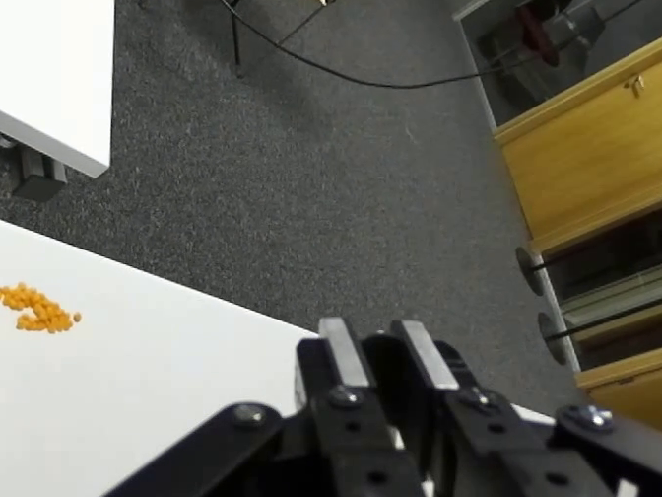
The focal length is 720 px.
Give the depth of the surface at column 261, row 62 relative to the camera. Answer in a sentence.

Measured from the camera, the surface at column 261, row 62 is 7.3 ft away.

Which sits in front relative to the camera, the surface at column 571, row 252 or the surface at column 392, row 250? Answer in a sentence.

Of the surface at column 571, row 252 and the surface at column 392, row 250, the camera is closer to the surface at column 392, row 250.

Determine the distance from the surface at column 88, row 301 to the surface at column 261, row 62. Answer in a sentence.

The actual distance between the surface at column 88, row 301 and the surface at column 261, row 62 is close to 6.4 ft.

